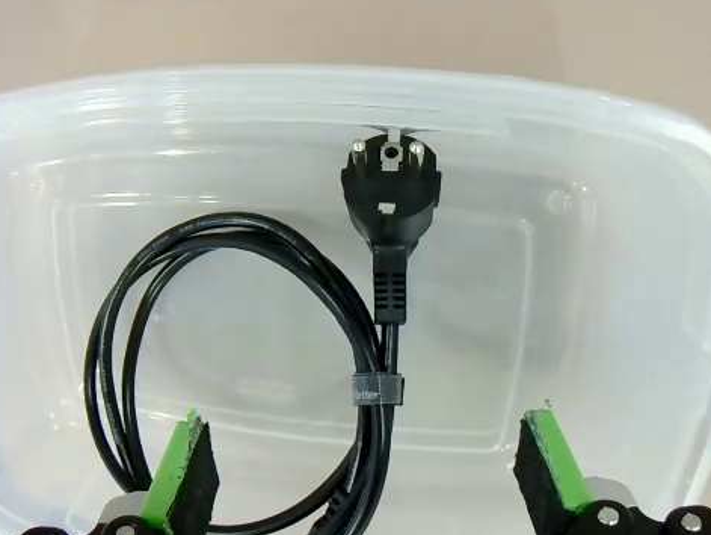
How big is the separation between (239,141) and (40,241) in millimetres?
127

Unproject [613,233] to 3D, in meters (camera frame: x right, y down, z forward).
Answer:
(0.118, -0.016, 0.231)

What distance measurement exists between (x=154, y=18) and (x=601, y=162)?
8.62 inches

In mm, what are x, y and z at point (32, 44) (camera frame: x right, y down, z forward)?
(-177, -123, 247)

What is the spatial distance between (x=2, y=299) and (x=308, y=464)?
19.1cm

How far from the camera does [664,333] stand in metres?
0.239

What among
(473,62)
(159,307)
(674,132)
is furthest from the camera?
(159,307)

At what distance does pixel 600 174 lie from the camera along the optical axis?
0.225 meters

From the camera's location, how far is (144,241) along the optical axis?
26.0 cm

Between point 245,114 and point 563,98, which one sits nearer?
point 563,98

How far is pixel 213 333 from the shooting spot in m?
0.268

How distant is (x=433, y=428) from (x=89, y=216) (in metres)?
0.207

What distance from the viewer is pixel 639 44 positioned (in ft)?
0.676

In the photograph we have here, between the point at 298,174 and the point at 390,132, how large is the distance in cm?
5.9

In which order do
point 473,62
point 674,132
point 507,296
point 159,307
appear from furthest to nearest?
1. point 159,307
2. point 507,296
3. point 473,62
4. point 674,132

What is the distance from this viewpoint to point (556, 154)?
22.6 centimetres

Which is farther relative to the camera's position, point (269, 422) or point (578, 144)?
point (269, 422)

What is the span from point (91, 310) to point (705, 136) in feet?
0.934

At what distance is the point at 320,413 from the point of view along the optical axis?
10.75 inches

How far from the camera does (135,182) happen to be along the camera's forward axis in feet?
0.825

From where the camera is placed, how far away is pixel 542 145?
225 mm

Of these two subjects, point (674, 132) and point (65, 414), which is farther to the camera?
point (65, 414)

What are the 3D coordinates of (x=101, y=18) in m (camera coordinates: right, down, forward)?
(-0.129, -0.127, 0.238)
